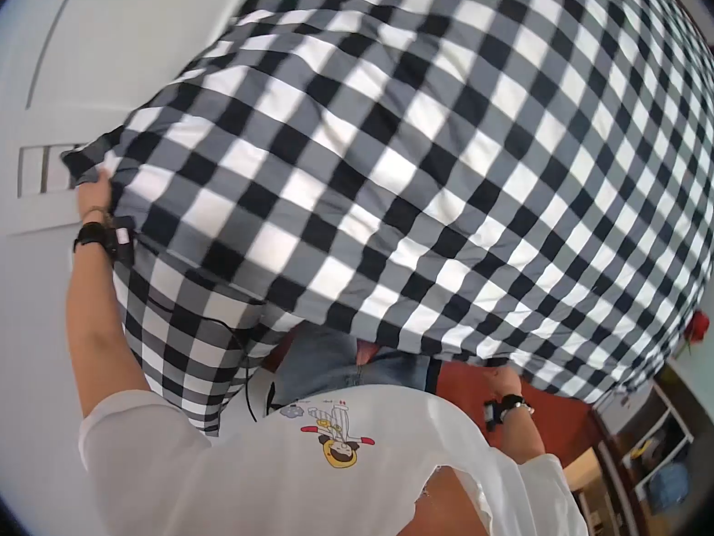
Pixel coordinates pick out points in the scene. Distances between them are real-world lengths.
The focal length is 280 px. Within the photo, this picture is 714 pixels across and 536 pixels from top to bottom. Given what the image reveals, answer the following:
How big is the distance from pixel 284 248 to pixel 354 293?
15.2 cm

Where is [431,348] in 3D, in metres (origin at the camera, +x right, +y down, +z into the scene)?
(0.171, 0.186, 0.612)

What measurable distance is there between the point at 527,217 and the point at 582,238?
17.5 centimetres

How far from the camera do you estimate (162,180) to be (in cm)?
33.0

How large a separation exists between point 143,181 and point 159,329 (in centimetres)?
28.4

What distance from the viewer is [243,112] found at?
1.233ft

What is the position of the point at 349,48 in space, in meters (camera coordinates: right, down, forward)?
(-0.012, -0.368, 0.368)

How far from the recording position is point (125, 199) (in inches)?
12.00

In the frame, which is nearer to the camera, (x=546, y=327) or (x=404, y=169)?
(x=404, y=169)

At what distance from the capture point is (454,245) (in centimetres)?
51.8

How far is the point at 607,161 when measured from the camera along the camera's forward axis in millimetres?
391

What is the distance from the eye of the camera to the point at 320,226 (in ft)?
1.509

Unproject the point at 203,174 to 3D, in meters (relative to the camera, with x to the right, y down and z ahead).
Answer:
(-0.239, -0.143, 0.373)

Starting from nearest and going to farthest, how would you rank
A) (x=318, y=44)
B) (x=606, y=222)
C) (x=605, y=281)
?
(x=318, y=44)
(x=606, y=222)
(x=605, y=281)

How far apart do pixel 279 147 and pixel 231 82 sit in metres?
0.148

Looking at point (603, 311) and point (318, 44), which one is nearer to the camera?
point (318, 44)

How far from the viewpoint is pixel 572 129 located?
14.47 inches

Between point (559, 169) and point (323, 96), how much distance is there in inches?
18.13

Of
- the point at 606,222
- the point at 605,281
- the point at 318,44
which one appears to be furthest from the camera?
the point at 605,281

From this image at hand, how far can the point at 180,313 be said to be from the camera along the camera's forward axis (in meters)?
0.426

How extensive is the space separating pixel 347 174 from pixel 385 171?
61 millimetres

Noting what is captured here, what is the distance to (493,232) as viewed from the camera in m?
0.494

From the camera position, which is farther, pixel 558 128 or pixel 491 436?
pixel 491 436
